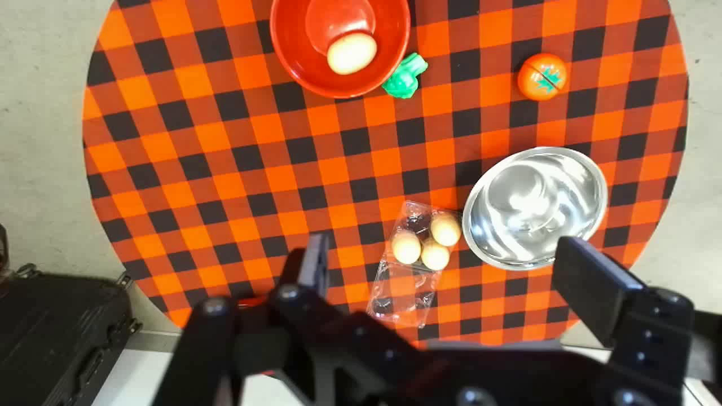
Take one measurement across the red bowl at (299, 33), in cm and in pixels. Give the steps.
True size ≈ 15.8 cm
Opposite edges: (274, 49), (405, 49)
Apparent size = 405 - 274 = 131 px
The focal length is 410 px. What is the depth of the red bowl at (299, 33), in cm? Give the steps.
Depth = focal length * true size / apparent size = 410 * 15.8 / 131 = 49.5 cm
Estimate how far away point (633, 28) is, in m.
0.543
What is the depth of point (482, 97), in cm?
58.5
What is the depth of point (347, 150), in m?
0.620
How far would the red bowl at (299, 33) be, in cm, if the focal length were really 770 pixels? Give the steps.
Depth = focal length * true size / apparent size = 770 * 15.8 / 131 = 92.9 cm
